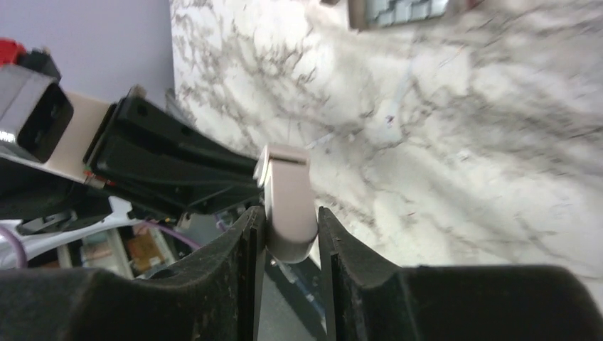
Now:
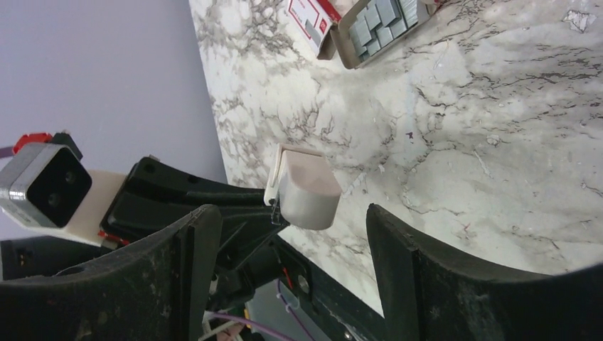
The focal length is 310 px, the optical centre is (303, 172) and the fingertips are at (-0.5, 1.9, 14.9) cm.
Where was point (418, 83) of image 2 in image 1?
[417, 74]
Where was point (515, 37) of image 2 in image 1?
[524, 74]
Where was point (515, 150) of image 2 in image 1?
[478, 171]
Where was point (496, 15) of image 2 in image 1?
[518, 45]
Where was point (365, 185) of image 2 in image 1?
[329, 146]
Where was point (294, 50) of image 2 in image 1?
out of view
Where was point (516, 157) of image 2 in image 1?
[476, 176]
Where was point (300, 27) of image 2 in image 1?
out of view
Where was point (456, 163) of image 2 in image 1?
[423, 161]
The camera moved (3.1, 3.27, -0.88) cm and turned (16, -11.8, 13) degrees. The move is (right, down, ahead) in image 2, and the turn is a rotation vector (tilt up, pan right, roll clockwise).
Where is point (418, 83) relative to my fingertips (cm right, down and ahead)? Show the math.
In image 1: (417, 74)
Lens distortion: small
Without the rotation = (417, 74) rotated by (-16, 11.8, -13) degrees = (469, 128)
Shift in x = 469 - 418 = 51 px
Pixels from centre = 469 - 303 = 166 px
Depth = (focal length · move right - pixels from centre · move ahead) / shift = (310 · 3.1 - 166 · (-0.88)) / 51 = (961 - (-146.08)) / 51 = 1107.08 / 51 = 21.7 cm
Right of the camera = (x - centre x) · depth / focal length = (418 - 303) · 21.7 / 310 = 8.1 cm
Down from the camera = (y - centre y) · depth / focal length = (83 - 172) · 21.7 / 310 = -6.2 cm
From the fingertips = (right, down, depth) - fingertips = (8.1, -6.2, 21.7) - (-0.5, 1.9, 14.9) = (8.6, -8.1, 6.8) cm
If I closed now, would that point be between the fingertips? no
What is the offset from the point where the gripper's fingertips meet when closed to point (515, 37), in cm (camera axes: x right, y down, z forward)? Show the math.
In image 1: (524, 74)
Lens distortion: small
Without the rotation = (524, 74) rotated by (-16, 11.8, -13) degrees = (592, 96)
Shift in x = 592 - 515 = 77 px
Pixels from centre = 592 - 303 = 289 px
Depth = (focal length · move right - pixels from centre · move ahead) / shift = (310 · 3.1 - 289 · (-0.88)) / 77 = (961 - (-254.32)) / 77 = 1215.32 / 77 = 15.8 cm
Right of the camera ≈ 11.0 cm
Down from the camera ≈ -7.0 cm
From the fingertips = (right, down, depth) - fingertips = (11.0, -7.0, 15.8) - (-0.5, 1.9, 14.9) = (11.5, -8.9, 0.9) cm
If I closed now, would that point be between the fingertips? no
